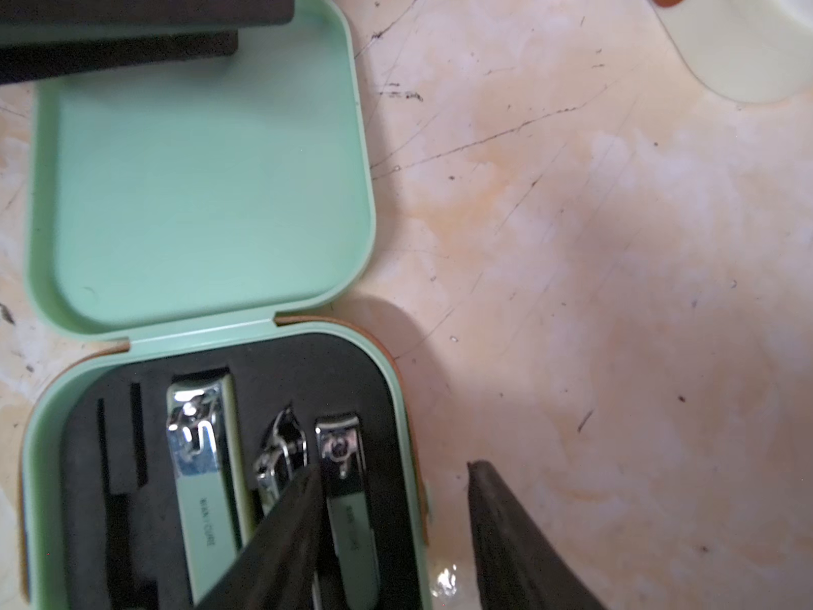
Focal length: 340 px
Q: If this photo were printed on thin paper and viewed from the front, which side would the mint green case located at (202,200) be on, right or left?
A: left
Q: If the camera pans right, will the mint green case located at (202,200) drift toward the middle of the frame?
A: no
